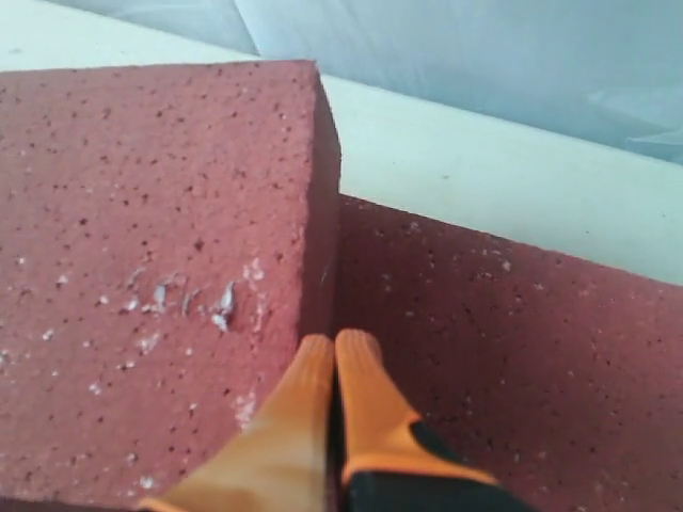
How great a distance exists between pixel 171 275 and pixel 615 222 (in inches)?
8.45

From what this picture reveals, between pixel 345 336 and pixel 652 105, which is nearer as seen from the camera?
pixel 345 336

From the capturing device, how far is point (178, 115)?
14.9 centimetres

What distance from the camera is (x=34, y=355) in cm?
13.2

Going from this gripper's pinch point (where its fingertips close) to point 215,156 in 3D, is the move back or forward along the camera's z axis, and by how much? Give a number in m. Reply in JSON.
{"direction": "forward", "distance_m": 0.024}

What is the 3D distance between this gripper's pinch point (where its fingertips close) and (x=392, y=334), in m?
0.085

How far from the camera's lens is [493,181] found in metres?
0.271

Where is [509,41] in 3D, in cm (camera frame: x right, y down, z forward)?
(7.9, -9.0, 24.8)

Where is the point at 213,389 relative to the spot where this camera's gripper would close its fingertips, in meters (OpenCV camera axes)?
(-0.030, 0.005, 0.006)

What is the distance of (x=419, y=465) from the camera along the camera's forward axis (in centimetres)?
6.9

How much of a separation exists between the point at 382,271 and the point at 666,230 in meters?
0.145

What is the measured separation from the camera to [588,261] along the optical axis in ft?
0.658

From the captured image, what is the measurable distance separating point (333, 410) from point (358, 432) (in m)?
0.020

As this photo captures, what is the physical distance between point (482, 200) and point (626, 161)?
7.3 cm

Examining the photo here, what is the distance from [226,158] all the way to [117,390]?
0.212ft

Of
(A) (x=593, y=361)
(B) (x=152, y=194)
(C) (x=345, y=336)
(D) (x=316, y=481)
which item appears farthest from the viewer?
(A) (x=593, y=361)

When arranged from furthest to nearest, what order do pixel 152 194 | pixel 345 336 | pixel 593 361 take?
pixel 593 361
pixel 152 194
pixel 345 336

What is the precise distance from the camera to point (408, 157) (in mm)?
281

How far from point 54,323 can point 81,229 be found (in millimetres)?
25

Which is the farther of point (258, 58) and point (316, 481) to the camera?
point (258, 58)

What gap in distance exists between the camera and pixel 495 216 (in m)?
0.265

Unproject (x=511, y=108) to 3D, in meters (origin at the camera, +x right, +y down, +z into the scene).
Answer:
(0.092, -0.068, 0.284)

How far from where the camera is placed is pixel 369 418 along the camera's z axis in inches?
3.22

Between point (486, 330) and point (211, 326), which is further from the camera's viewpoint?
point (486, 330)

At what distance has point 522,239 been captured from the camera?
0.259 metres

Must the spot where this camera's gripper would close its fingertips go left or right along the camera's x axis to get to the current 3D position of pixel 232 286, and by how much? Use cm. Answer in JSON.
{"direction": "left", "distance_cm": 2.7}

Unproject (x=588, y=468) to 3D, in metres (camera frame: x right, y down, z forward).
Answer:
(0.085, 0.080, 0.182)
